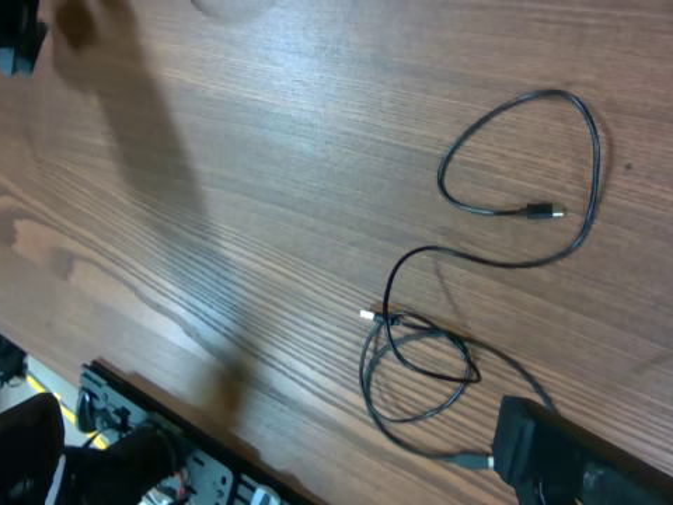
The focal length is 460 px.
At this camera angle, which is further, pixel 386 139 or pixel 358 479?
pixel 358 479

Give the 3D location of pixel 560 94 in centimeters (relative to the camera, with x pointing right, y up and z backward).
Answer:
(14.9, 10.6, -32.2)

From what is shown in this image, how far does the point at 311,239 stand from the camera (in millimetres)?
410

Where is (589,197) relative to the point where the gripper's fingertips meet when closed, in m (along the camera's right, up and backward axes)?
(0.181, 0.072, -0.233)

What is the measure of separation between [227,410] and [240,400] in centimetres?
2.3

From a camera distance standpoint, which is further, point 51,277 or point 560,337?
point 51,277

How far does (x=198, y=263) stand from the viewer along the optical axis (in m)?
0.463

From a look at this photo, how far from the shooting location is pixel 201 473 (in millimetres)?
462

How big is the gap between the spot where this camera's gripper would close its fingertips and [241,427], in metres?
0.415

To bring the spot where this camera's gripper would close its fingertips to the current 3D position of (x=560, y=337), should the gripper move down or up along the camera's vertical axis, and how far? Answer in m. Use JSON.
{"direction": "down", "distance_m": 0.027}

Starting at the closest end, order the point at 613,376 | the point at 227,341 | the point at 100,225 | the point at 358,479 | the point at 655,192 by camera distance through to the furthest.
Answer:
the point at 655,192 → the point at 613,376 → the point at 358,479 → the point at 227,341 → the point at 100,225

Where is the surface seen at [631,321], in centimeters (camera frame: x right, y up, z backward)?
(19.8, -4.7, -32.8)

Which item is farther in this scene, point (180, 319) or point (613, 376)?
point (180, 319)

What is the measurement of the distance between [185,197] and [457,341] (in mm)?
295

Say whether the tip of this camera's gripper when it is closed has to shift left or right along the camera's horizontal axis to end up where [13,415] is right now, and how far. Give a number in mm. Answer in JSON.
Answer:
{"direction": "left", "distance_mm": 46}

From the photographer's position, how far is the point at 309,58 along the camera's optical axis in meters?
0.388

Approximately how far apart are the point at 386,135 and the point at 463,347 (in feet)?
0.588

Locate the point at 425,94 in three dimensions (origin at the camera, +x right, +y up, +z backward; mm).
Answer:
(67, 121, -357)

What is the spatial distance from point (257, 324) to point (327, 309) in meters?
0.079

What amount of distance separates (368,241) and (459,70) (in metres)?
0.148

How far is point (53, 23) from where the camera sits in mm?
499

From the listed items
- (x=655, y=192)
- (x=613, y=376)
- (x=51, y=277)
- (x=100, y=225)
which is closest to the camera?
(x=655, y=192)

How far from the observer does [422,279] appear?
0.377m

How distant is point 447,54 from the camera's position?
0.347 m

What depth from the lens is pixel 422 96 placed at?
358mm

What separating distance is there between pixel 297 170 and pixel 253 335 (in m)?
0.170

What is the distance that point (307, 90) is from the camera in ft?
1.288
